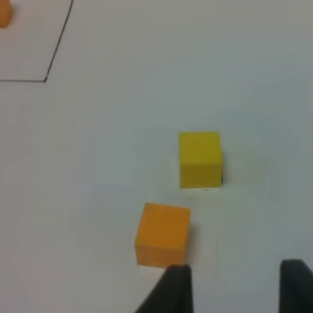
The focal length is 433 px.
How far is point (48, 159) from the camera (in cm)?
44.1
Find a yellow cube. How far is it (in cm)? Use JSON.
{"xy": [199, 159], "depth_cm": 40.2}
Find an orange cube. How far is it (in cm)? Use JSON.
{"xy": [162, 234], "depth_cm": 35.4}
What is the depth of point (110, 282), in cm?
36.2
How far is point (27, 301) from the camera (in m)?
0.348
